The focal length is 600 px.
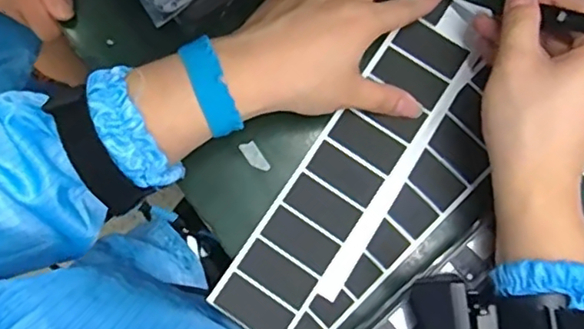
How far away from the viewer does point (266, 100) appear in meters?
0.348

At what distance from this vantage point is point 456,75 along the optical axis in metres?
0.413

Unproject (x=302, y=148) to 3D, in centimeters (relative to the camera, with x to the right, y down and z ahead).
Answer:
(0.7, -1.1, 41.0)

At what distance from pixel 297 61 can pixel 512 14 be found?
128mm

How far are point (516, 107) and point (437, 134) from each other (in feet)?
0.302

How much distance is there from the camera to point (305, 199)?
407 mm

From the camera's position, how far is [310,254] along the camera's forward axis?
40.2cm

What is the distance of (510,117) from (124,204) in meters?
0.234

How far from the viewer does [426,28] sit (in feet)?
1.374

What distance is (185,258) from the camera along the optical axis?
545 millimetres

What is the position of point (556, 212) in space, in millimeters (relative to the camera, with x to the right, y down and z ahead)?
(139, 25, 315)

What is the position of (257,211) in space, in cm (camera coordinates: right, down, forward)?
(-2.3, 3.1, 40.6)

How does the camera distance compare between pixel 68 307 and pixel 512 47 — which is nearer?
pixel 68 307

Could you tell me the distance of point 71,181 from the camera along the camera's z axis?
33.1 centimetres

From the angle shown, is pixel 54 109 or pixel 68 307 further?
pixel 54 109

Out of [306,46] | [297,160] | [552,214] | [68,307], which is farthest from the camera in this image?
[297,160]

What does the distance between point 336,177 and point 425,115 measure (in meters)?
0.075

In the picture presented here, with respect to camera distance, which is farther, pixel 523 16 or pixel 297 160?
pixel 297 160

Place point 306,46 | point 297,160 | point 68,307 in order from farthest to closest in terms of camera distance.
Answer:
point 297,160, point 306,46, point 68,307

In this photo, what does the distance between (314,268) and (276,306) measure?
0.035m

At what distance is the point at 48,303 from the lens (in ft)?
0.911

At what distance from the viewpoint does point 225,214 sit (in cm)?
40.8

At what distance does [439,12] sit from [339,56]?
104 mm
